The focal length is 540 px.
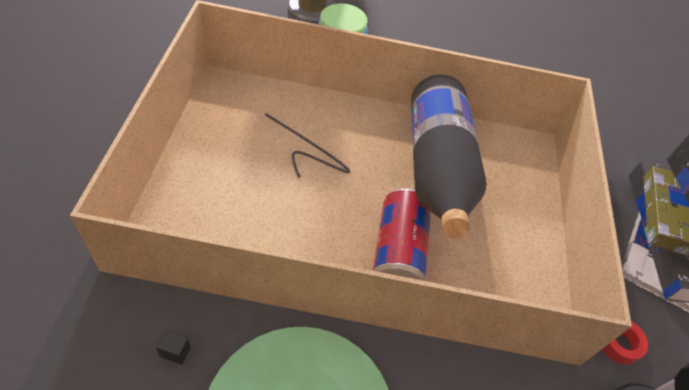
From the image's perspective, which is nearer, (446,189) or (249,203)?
(446,189)

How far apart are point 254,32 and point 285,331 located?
462mm

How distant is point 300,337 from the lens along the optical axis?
628 millimetres

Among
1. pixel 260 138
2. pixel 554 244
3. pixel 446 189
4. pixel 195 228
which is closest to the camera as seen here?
pixel 446 189

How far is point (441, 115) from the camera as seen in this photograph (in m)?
0.721

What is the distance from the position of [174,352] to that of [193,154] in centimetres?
30.5

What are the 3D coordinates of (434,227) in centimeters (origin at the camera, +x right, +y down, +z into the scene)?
(12.6, 4.5, 75.5)

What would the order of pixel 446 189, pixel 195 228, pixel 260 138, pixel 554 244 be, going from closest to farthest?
pixel 446 189 < pixel 195 228 < pixel 554 244 < pixel 260 138

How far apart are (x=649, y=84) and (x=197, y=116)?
0.822m

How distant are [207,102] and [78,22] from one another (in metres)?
0.294

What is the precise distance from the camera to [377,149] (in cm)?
83.0

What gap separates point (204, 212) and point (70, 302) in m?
0.191

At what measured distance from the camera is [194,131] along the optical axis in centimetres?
81.3

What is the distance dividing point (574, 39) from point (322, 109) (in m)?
0.557

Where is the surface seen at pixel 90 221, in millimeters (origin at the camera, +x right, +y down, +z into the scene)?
(-267, 28, 575)

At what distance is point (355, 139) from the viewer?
32.99 inches

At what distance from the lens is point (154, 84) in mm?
708

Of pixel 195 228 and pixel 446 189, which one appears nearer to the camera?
pixel 446 189

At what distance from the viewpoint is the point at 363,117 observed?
86.9 cm

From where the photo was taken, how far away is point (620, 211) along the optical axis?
0.812m

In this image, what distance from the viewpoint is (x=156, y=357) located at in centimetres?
61.2

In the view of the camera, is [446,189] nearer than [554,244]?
Yes

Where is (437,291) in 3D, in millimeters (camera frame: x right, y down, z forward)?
(99, 102, 570)
